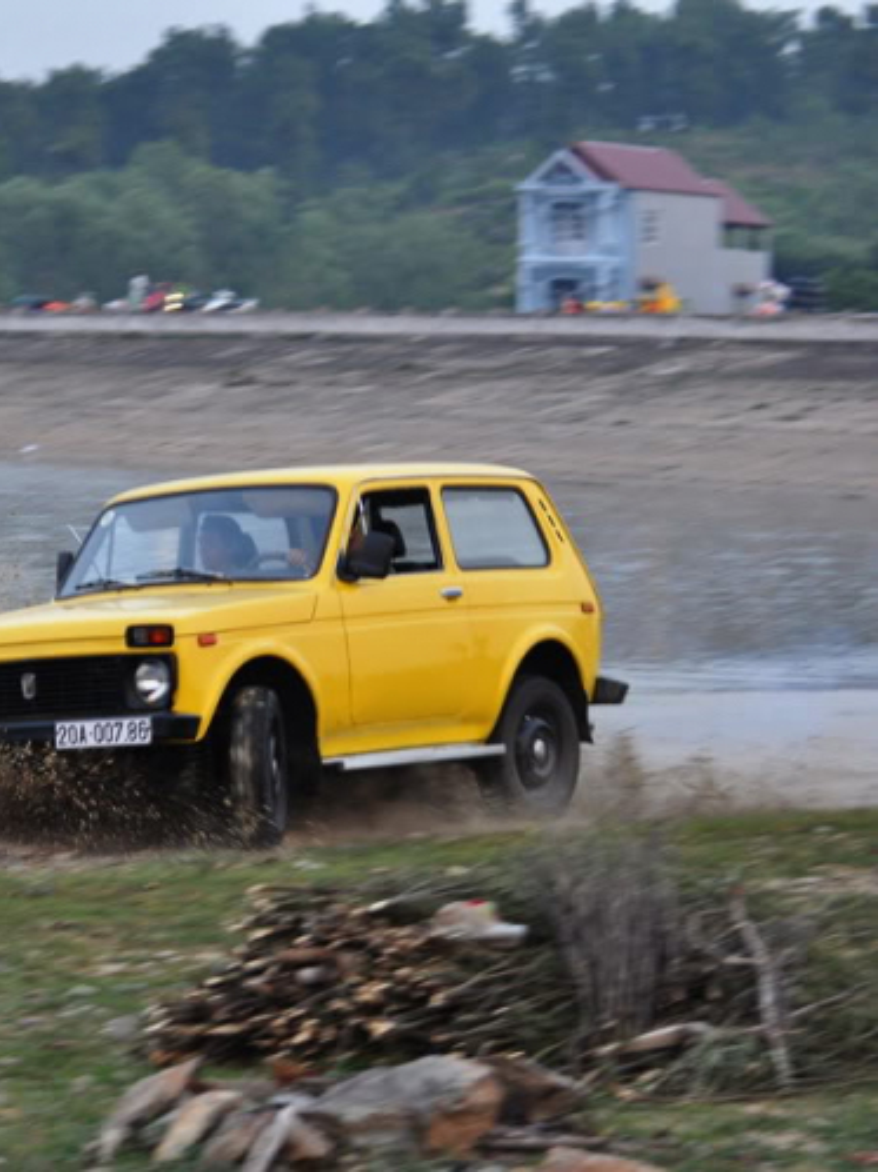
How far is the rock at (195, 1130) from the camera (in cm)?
1157.0
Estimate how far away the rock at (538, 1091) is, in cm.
1169.5
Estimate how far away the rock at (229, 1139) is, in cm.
1132.0
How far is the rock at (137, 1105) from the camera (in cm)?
1196.1
